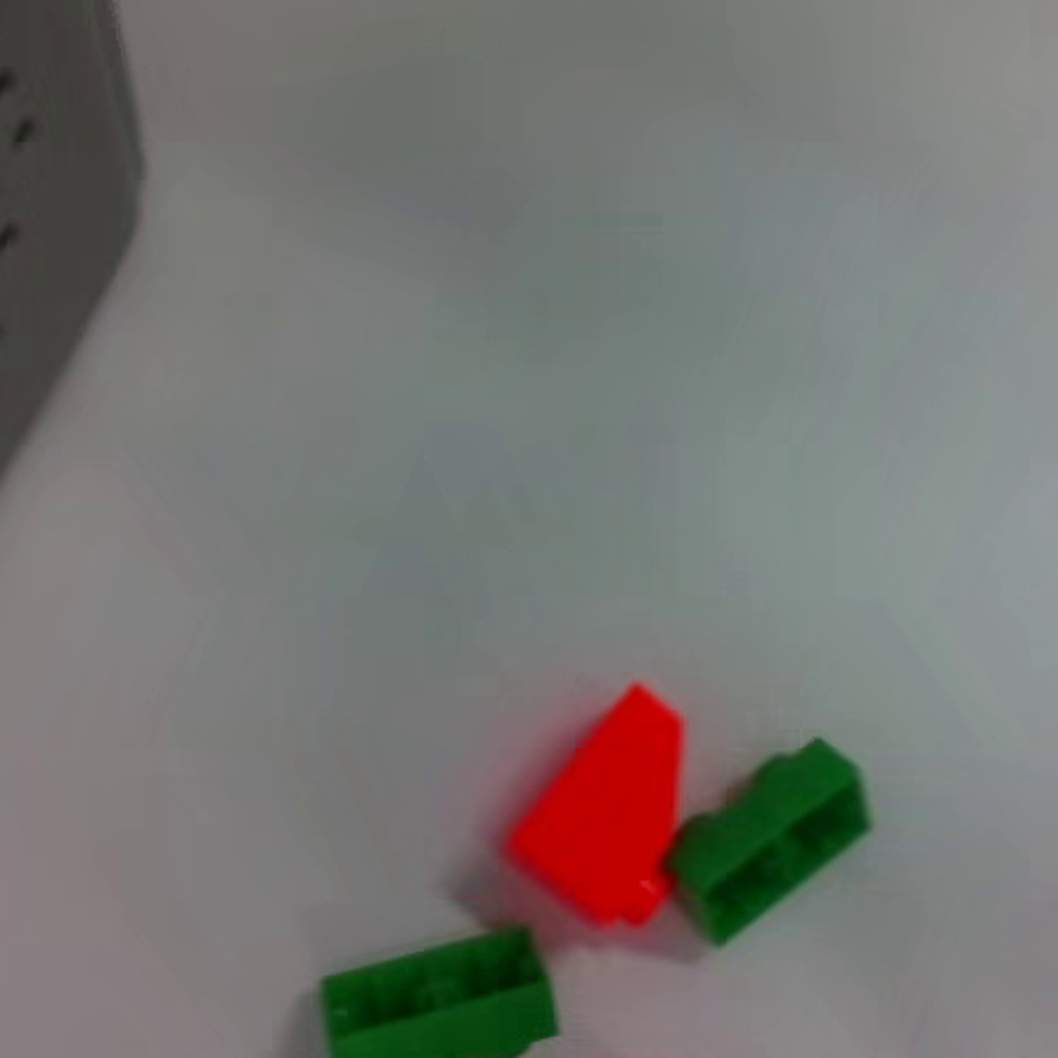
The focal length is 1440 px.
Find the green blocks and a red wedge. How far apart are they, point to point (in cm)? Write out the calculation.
Green blocks: at (770, 839), depth ≈ 20.9 cm
Red wedge: at (604, 808), depth ≈ 20.9 cm
Gap across the image ≈ 2.4 cm
Depth gap = 20.9 - 20.9 = 0.0 cm
Straight-line distance = √(gap across the image² + depth gap²) = √(2.4² + 0.0²) = 2.4 cm
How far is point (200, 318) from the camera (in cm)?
24.0
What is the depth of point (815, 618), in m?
0.235
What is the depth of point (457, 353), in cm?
24.3
